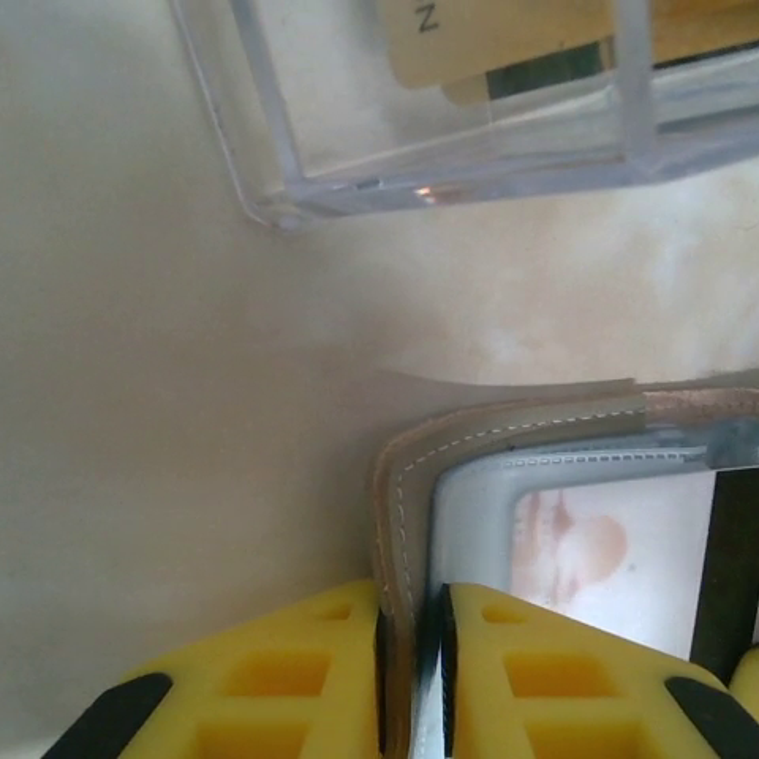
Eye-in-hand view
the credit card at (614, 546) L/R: right
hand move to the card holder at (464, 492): right by 7 mm, then up by 15 mm, then forward by 10 mm
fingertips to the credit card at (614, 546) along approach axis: 15 mm
